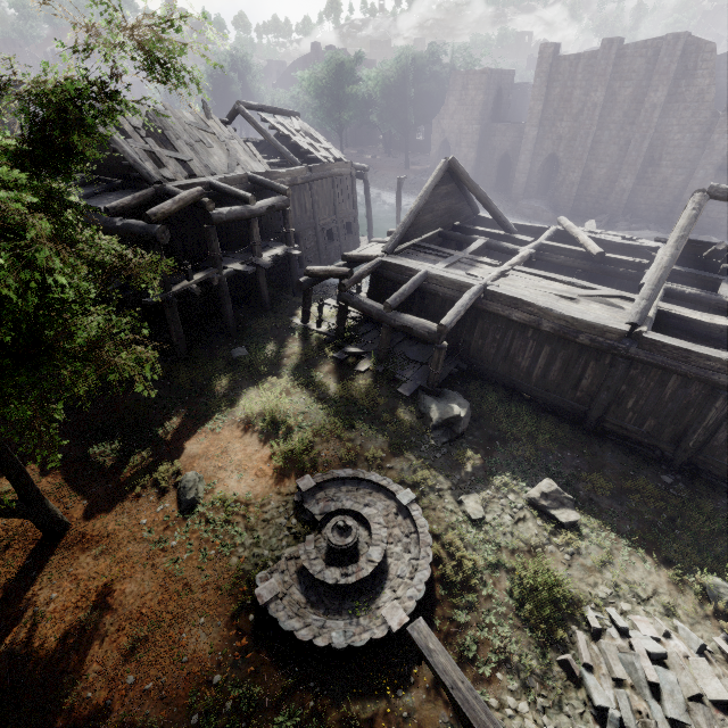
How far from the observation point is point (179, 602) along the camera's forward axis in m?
7.89

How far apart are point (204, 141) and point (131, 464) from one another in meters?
15.6

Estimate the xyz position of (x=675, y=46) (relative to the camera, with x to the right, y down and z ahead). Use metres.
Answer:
(22.22, -22.71, 26.00)

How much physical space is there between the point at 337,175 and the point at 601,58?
2456cm

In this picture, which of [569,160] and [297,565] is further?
[569,160]

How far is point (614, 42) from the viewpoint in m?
28.1

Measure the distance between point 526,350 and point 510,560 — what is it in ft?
22.4

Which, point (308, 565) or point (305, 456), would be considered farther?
point (305, 456)

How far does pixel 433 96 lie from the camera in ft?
142

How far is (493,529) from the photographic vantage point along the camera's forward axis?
30.9 feet

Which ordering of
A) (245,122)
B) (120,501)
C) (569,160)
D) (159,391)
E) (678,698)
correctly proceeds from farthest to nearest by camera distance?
1. (245,122)
2. (569,160)
3. (159,391)
4. (120,501)
5. (678,698)

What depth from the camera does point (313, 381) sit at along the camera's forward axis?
547 inches

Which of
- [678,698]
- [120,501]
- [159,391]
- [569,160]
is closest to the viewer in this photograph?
[678,698]

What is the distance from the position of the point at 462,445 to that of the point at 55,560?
11.0m

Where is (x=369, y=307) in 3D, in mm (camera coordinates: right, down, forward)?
(190, -2091, 13516)

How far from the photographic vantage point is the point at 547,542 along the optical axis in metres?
9.15

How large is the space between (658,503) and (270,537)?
10.3 metres

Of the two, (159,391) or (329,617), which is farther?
(159,391)

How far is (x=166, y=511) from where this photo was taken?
9586 millimetres

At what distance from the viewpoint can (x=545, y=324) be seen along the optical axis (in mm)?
11758

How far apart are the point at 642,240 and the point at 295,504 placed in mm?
19540

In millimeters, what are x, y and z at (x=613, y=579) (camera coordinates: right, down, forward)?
(5766, 4978, 8406)

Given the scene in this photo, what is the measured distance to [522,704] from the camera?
264 inches
